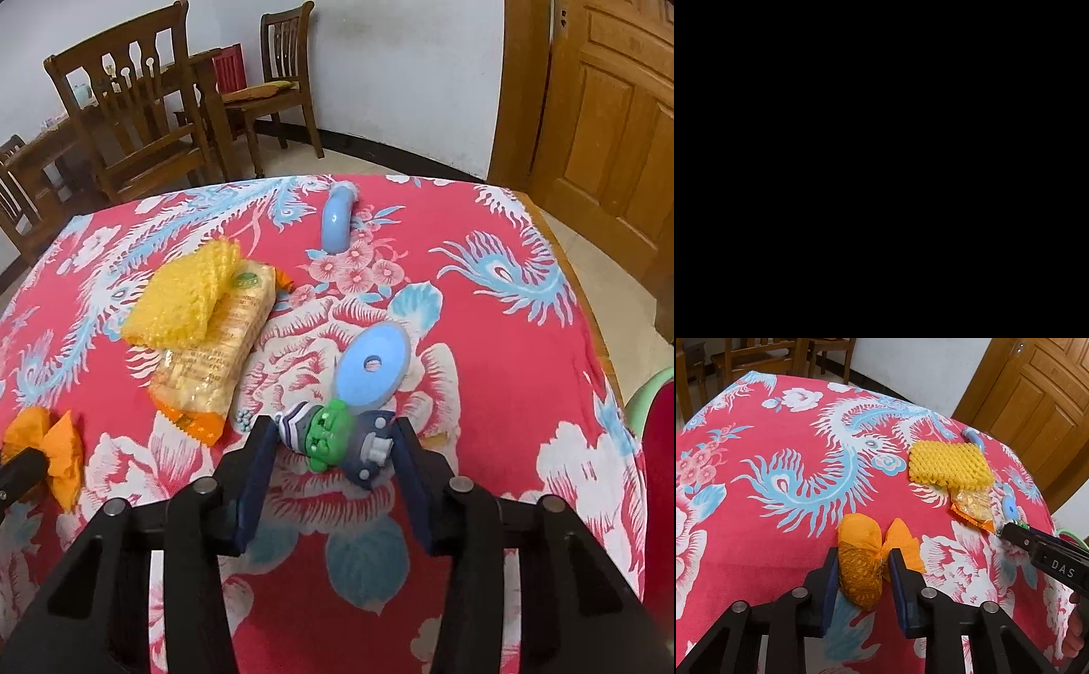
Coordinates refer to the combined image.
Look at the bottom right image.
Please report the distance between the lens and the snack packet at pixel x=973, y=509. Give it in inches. About 7.2 in.
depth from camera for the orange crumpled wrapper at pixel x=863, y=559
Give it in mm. About 113 mm.
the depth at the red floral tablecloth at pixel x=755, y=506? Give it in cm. About 13.2 cm.
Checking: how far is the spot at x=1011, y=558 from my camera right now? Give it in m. About 0.185 m.
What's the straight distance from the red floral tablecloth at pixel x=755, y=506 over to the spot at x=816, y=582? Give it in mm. About 87 mm.
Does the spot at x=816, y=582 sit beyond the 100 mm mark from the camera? No.
